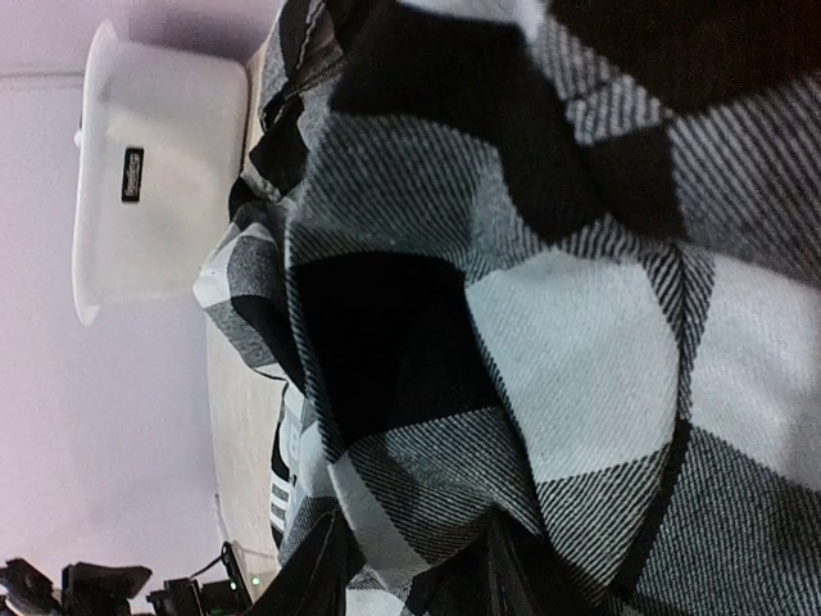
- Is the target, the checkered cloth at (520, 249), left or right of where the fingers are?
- Right.
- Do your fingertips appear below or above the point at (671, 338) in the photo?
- Below.
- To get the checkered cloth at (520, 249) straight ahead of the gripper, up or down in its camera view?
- Up.
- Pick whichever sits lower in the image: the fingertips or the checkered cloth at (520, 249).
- The fingertips.
